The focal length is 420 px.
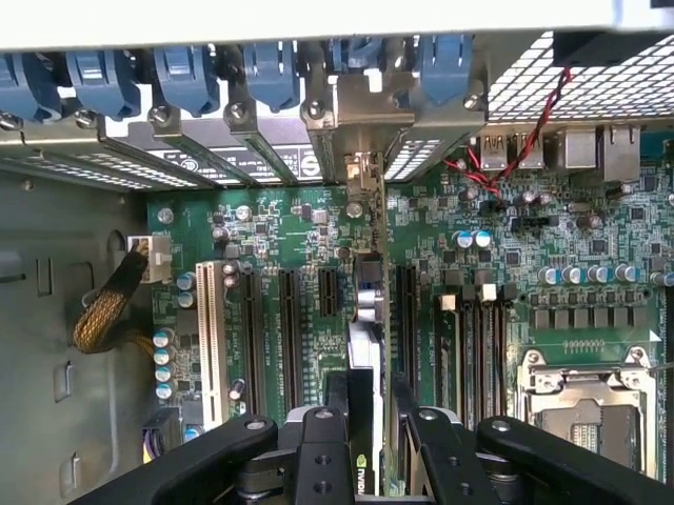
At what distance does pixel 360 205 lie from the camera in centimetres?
21.4

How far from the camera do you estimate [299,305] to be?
216mm

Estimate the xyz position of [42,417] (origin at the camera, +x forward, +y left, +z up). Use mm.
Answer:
(150, 108, -59)

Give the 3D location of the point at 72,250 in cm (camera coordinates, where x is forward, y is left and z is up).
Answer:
(16.9, 10.9, 0.2)

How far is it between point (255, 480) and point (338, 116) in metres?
0.093

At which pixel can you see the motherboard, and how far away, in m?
(283, 226), 0.217 m

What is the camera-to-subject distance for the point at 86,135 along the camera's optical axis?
0.108 metres

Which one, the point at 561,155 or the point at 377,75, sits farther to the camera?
the point at 561,155

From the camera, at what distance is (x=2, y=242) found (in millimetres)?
135

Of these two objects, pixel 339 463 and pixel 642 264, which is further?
pixel 642 264

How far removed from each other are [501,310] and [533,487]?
0.399ft

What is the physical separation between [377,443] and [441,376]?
3.37 inches

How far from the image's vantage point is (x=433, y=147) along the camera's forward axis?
5.34 inches

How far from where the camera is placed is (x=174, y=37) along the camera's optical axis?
0.223 ft

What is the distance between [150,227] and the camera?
21.7cm

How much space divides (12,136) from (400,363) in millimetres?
184

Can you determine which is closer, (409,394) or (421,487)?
(421,487)

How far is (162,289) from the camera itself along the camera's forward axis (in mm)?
218
